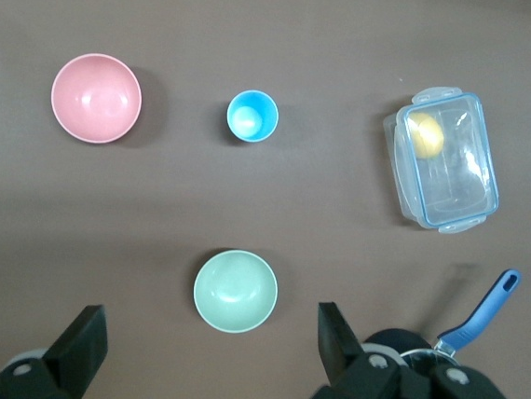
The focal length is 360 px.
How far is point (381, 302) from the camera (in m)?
0.652
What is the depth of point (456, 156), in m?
0.631
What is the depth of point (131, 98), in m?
0.583
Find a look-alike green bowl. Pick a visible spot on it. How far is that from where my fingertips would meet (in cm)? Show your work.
Where the fingertips would meet: at (213, 308), depth ≈ 16.4 cm
Look-alike green bowl: at (235, 292), depth ≈ 62.5 cm
Ahead = object depth − fingertip depth = 62.5 − 16.4 = 46.1 cm
Right of the fingertips ≈ 0.8 cm
Down from the fingertips ≈ 14.0 cm
Total distance = √(ahead² + right² + down²) = √(46.1² + 0.8² + 14.0²) = 48.2 cm
